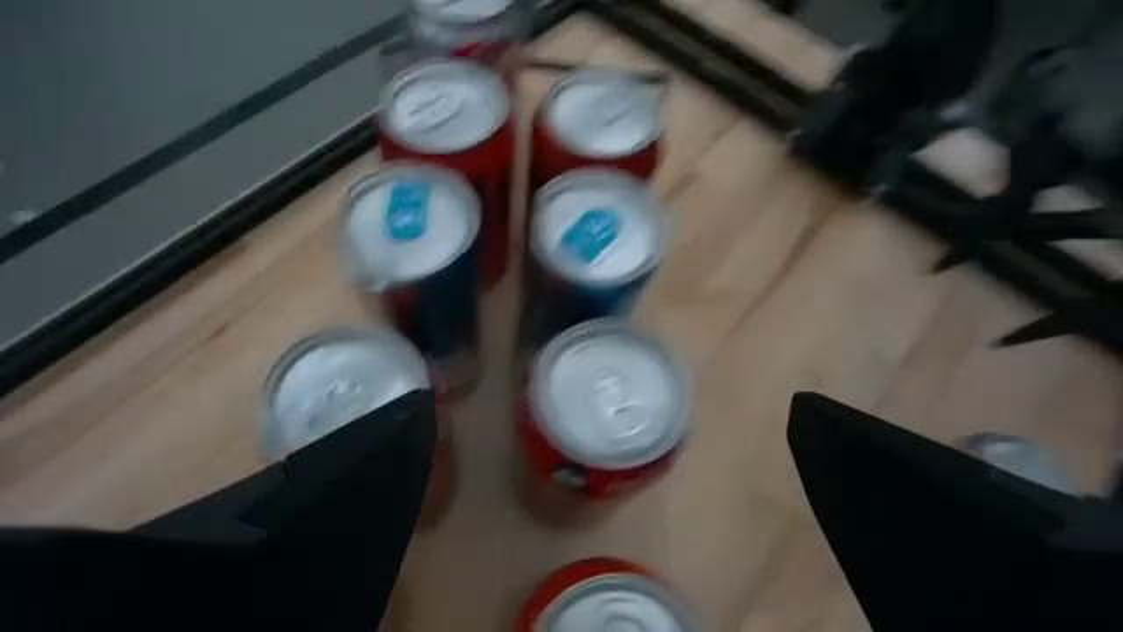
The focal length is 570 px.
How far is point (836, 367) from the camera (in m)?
0.520
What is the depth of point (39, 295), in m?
1.313
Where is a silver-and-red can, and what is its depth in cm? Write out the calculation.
Location: (602, 418)
Endpoints: (524, 461), (677, 362)
Apparent size = sqrt((677 - 524)^2 + (461 - 362)^2) = 182 px
True size: about 6.7 cm
Distance = focal length * true size / apparent size = 570 * 6.7 / 182 = 21.0 cm
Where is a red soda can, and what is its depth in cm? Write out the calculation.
Location: (599, 116)
Endpoints: (532, 130), (662, 130)
Apparent size = 662 - 532 = 130 px
True size: about 5.9 cm
Distance = focal length * true size / apparent size = 570 * 5.9 / 130 = 25.9 cm
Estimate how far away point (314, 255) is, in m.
0.509
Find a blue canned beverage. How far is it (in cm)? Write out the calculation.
Location: (411, 204)
Endpoints: (350, 279), (476, 277)
Apparent size = sqrt((476 - 350)^2 + (279 - 277)^2) = 126 px
True size: about 4.6 cm
Distance = focal length * true size / apparent size = 570 * 4.6 / 126 = 20.8 cm
